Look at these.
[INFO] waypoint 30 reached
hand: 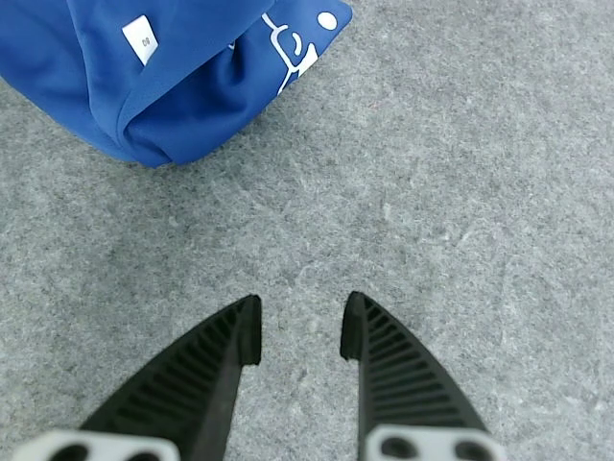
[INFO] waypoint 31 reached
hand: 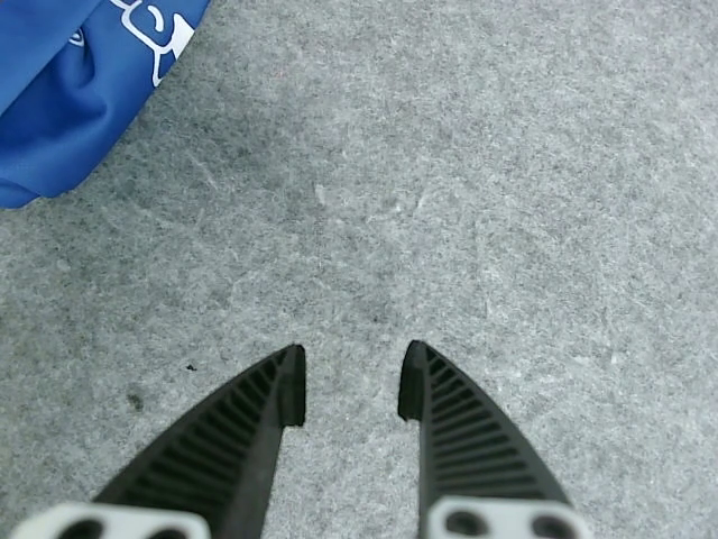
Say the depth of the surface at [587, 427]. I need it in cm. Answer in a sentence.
The surface at [587, 427] sits about 24.6 centimetres away.
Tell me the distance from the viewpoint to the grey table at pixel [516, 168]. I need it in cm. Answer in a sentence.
The grey table at pixel [516, 168] sits about 26.1 centimetres away.
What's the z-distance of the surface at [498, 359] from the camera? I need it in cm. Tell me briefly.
Maybe 24.5 centimetres.
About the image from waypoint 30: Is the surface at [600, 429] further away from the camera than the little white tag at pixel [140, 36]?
Yes
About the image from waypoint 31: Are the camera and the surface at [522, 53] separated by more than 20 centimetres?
Yes
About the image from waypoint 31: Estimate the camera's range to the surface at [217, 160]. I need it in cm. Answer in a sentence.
It's 24.1 centimetres away.
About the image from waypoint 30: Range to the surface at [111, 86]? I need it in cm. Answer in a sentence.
The depth is 19.4 centimetres.
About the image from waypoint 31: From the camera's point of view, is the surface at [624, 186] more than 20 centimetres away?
Yes
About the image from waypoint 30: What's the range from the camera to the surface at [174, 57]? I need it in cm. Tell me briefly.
Maybe 19.5 centimetres.
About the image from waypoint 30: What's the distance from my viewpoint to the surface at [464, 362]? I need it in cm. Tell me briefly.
24.3 centimetres, roughly.
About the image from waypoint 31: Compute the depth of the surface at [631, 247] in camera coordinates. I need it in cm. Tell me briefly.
About 26.4 centimetres from the camera.
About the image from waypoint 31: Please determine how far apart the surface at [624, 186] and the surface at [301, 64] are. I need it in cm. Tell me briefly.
Estimated: 17.9 centimetres.
